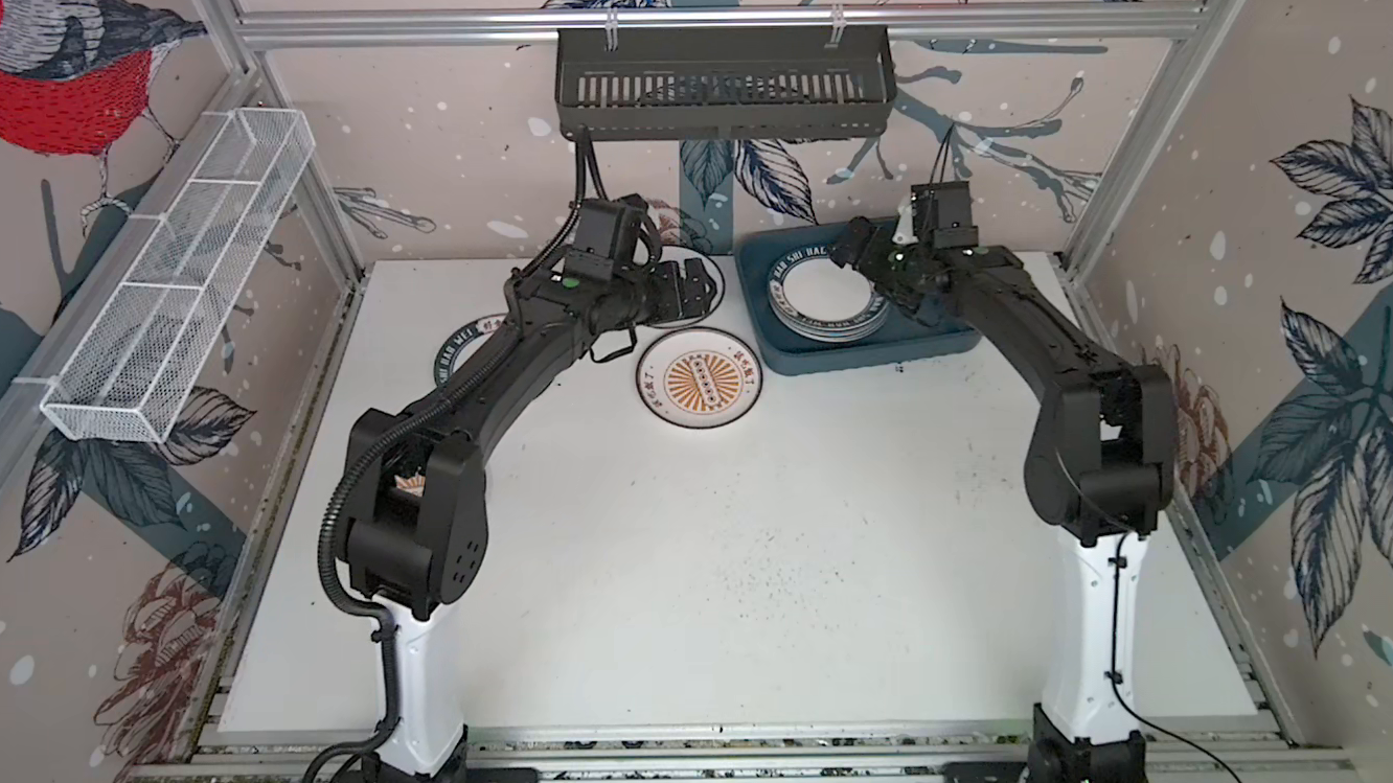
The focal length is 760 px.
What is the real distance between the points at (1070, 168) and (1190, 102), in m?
0.173
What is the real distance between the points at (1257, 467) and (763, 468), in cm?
56.8
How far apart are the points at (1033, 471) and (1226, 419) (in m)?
0.488
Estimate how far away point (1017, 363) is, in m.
0.675
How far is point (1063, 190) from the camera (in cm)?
117.1
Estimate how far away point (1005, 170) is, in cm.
114.7
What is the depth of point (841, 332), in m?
1.093
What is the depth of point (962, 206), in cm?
81.9
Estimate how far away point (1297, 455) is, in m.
0.817
